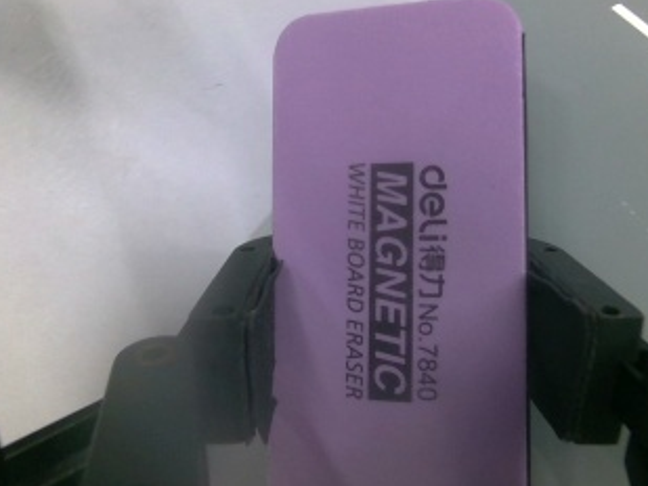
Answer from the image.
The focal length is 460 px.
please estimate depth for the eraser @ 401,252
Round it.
8 cm

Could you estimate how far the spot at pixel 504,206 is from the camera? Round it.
7 cm

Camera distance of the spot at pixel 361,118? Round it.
8 cm

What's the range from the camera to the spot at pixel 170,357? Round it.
7 cm

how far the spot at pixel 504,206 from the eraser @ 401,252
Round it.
2 cm

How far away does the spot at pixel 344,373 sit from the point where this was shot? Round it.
8 cm

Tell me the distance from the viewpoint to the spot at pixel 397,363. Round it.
8 cm

